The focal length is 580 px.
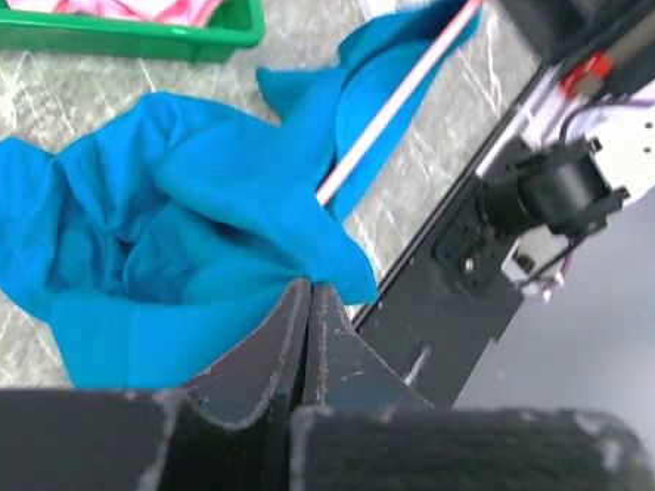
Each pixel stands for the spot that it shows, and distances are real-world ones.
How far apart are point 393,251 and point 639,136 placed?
23.1cm

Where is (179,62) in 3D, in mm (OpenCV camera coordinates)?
(-130, -160, 501)

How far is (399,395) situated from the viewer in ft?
0.262

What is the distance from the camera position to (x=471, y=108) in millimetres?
644

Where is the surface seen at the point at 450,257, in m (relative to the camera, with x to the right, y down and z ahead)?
(0.121, 0.011, 0.568)

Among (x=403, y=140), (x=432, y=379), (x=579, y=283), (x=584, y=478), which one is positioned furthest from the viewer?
(x=579, y=283)

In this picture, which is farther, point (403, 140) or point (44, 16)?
point (403, 140)

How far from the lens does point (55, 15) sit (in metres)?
0.401

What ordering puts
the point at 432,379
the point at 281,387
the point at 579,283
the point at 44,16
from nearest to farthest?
1. the point at 281,387
2. the point at 44,16
3. the point at 432,379
4. the point at 579,283

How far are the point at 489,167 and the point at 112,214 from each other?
0.400 metres

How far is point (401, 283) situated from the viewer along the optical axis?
54.5cm

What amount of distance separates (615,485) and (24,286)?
42.5 centimetres

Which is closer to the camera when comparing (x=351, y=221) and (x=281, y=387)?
(x=281, y=387)

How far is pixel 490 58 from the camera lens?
677 millimetres

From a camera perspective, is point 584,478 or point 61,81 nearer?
point 584,478

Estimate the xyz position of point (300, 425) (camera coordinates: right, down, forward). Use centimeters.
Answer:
(-0.2, 1.1, 3.4)

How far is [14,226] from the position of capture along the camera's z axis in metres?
0.384

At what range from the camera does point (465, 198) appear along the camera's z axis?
600 mm

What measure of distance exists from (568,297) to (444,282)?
16.7cm

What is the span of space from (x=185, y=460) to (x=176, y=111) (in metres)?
0.421

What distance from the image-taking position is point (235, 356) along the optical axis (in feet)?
0.313

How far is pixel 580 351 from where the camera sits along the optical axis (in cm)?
62.0

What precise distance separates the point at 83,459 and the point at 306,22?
1.930 feet
